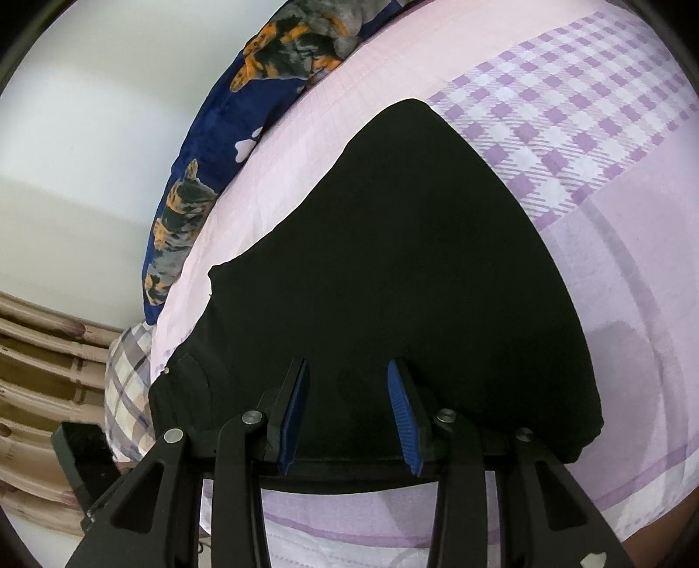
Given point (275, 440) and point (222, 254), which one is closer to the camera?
point (275, 440)

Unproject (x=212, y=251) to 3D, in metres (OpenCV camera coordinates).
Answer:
(-0.220, -0.073, 0.393)

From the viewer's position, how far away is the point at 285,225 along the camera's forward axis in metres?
0.215

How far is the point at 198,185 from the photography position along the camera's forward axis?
39.1cm

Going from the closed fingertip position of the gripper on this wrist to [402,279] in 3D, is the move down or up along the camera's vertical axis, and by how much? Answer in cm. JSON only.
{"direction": "up", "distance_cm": 4.5}

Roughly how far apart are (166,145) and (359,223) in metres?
0.558

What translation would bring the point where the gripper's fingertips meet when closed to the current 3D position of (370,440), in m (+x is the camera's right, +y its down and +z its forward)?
(0.011, 0.037, -0.005)

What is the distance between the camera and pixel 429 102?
0.161m

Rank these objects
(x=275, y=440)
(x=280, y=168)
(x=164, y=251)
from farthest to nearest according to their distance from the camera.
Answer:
(x=164, y=251)
(x=280, y=168)
(x=275, y=440)

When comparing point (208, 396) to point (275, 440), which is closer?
point (275, 440)

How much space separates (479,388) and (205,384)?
0.924 feet

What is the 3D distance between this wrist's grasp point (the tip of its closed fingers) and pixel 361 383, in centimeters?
1.3

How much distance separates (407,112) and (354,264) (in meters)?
0.108

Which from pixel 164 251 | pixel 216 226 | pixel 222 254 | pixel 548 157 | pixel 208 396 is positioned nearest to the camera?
pixel 548 157

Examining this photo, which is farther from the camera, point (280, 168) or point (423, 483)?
point (280, 168)

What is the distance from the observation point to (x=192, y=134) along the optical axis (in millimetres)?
343

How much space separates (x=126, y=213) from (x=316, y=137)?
2.021ft

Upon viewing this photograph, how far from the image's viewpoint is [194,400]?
273 mm

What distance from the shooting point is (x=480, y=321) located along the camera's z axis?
10.1 cm

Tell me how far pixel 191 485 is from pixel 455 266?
0.129 metres

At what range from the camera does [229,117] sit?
0.314 meters

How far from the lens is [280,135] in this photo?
33.3cm

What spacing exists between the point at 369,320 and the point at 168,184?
51.8 centimetres

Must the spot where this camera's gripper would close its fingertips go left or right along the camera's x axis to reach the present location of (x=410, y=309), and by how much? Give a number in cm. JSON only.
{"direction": "right", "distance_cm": 2.9}

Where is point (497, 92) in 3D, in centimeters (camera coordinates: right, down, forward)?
(10.2, -13.9, 12.2)

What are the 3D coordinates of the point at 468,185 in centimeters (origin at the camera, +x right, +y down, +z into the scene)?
(5.8, -5.3, 11.2)

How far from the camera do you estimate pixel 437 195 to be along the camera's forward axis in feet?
0.406
